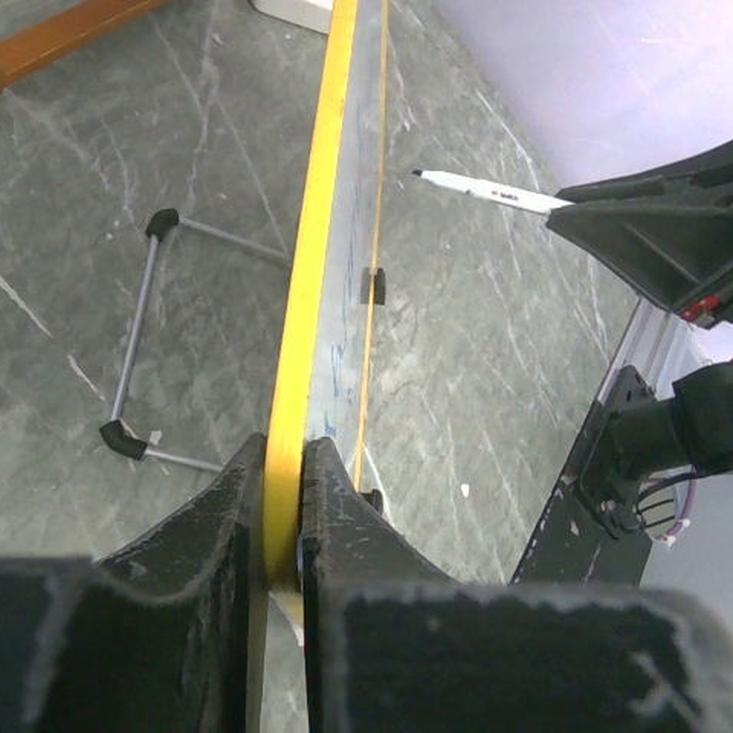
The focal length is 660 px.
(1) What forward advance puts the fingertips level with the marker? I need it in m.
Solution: approx. 0.217 meters
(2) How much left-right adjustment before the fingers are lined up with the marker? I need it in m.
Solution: 0.098 meters right
